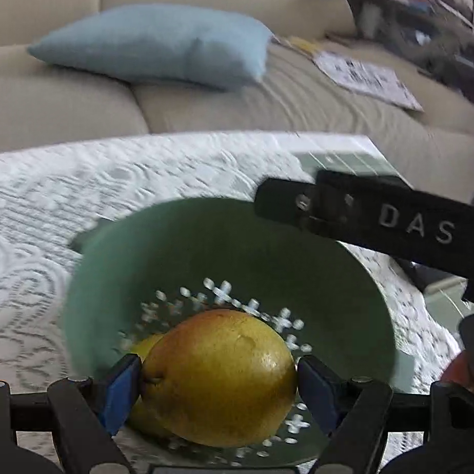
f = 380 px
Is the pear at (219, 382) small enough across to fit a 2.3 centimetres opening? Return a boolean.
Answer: False
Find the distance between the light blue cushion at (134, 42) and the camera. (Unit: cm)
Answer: 58.4 centimetres.
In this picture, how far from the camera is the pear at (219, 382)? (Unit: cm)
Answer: 12.3 centimetres.
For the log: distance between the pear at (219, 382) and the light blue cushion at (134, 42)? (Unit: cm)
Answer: 65.9 centimetres.
